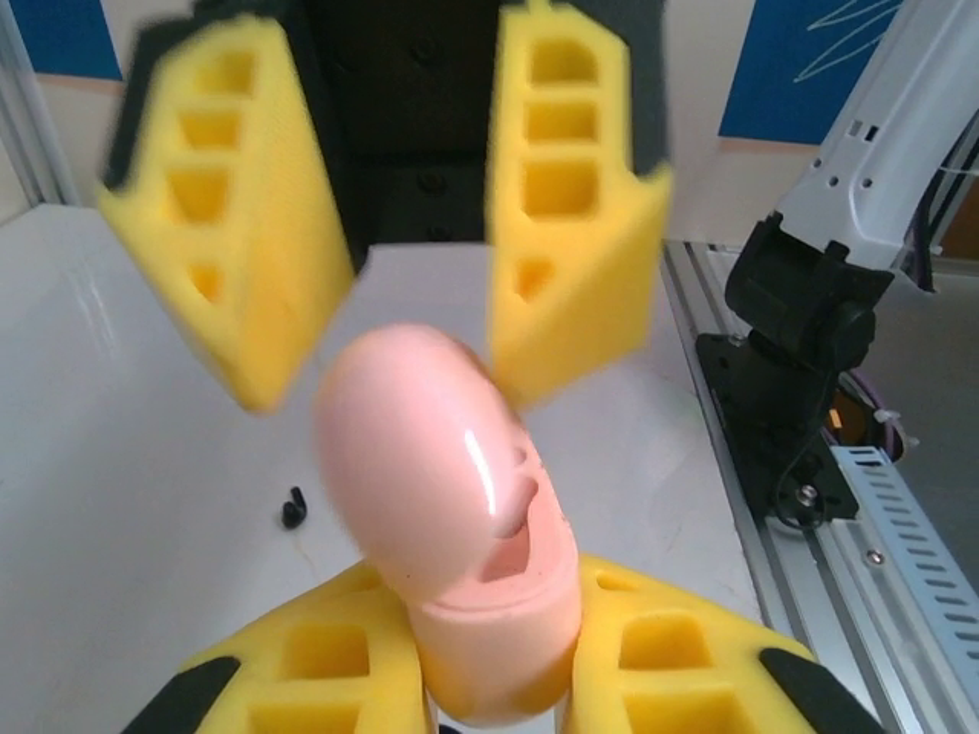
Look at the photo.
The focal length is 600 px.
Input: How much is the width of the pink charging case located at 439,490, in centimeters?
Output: 2.1 cm
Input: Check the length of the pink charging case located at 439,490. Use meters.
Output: I'd guess 0.047 m.
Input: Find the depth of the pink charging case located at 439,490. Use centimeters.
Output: 5.8 cm from the camera.
